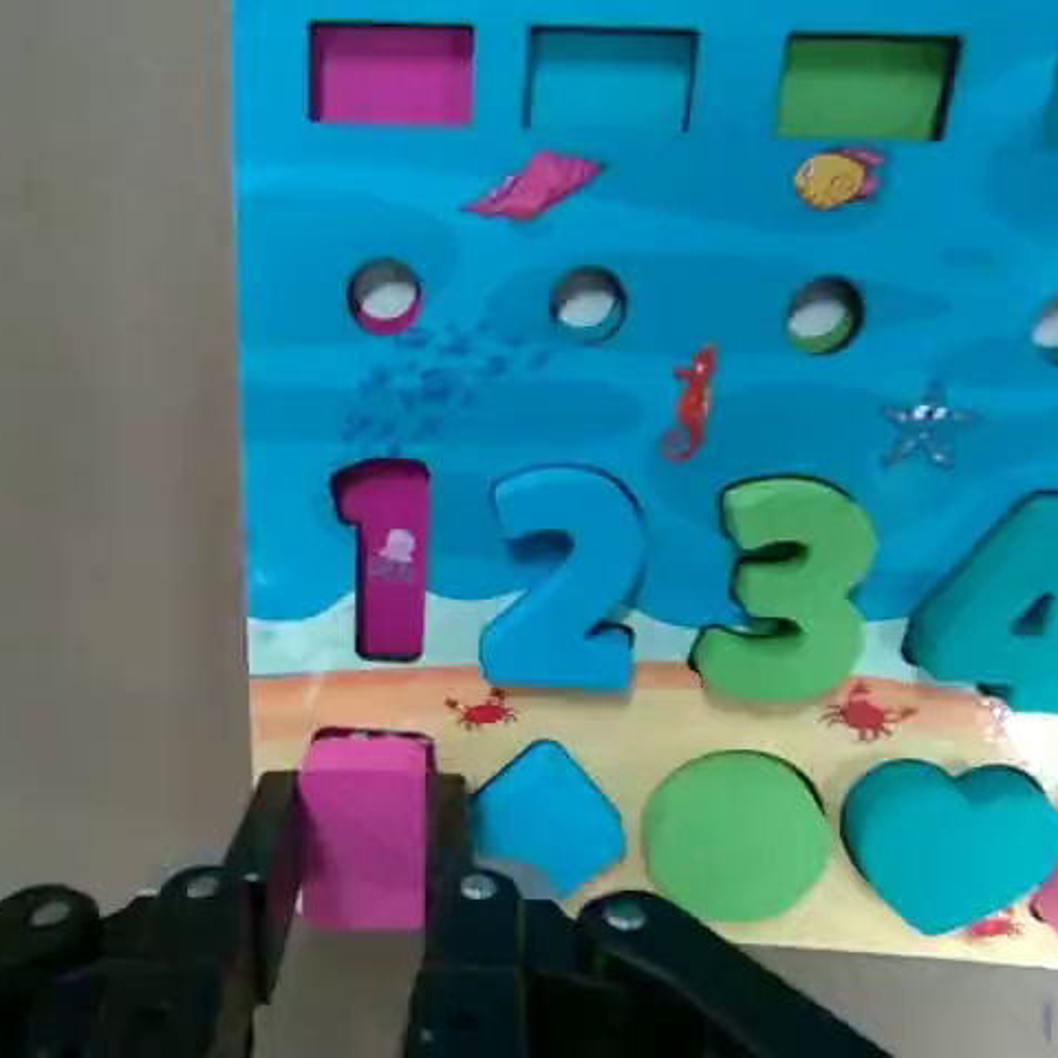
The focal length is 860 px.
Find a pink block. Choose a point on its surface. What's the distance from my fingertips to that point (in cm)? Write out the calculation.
Where the fingertips would meet: pixel (366, 818), depth ≈ 15.6 cm
Pink block: pixel (364, 827), depth ≈ 14.5 cm
Forward = object depth − fingertip depth = 14.5 − 15.6 = -1.1 cm
Right of the fingertips ≈ 0.0 cm
Down from the fingertips ≈ -0.2 cm
Total distance = √(forward² + right² + down²) = √((-1.1)² + 0.0² + (-0.2)²) = 1.1 cm
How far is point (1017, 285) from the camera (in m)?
0.123
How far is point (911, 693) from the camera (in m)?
0.147
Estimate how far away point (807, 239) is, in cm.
12.3
